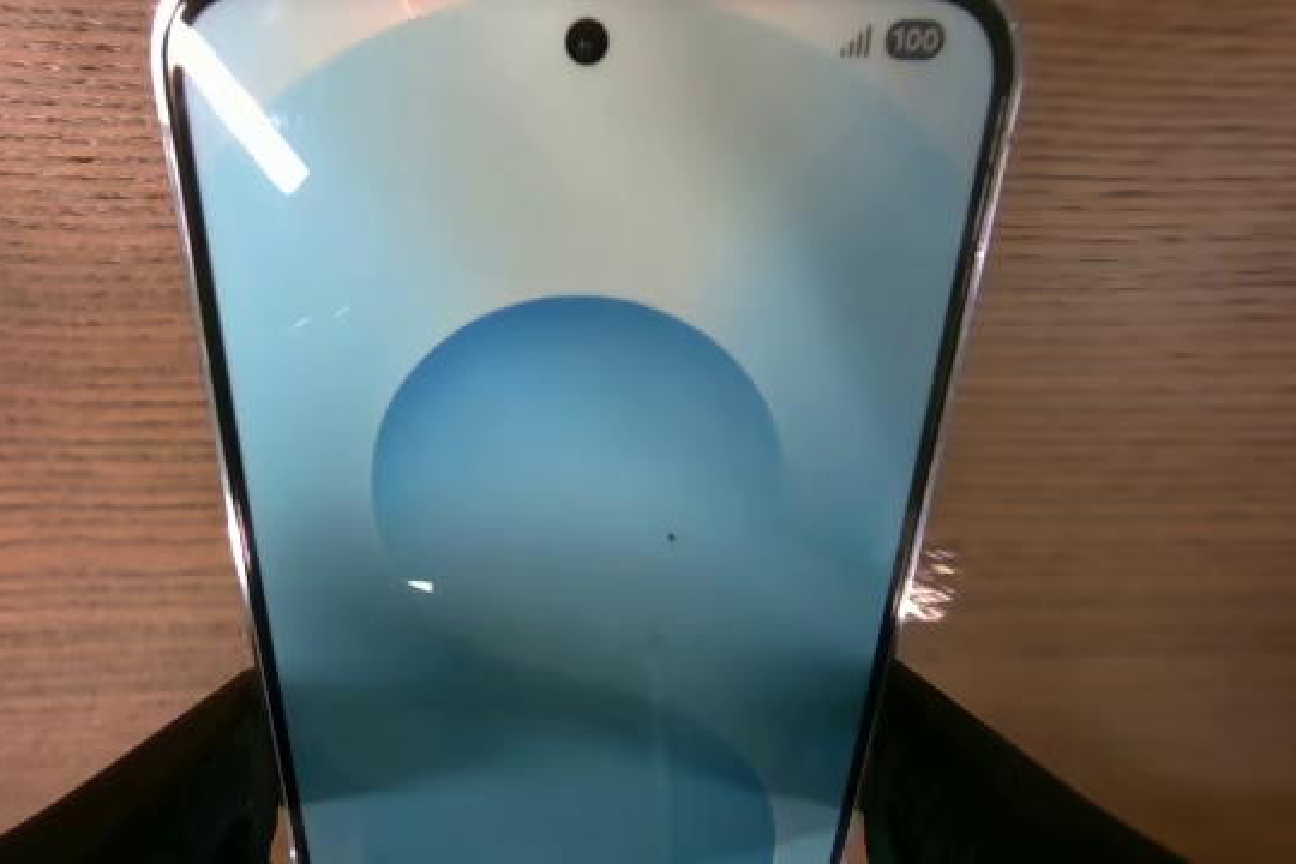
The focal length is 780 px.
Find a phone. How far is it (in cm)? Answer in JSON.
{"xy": [586, 226], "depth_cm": 6.8}
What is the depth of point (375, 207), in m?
0.068
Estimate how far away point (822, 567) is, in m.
0.080
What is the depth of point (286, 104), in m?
0.065
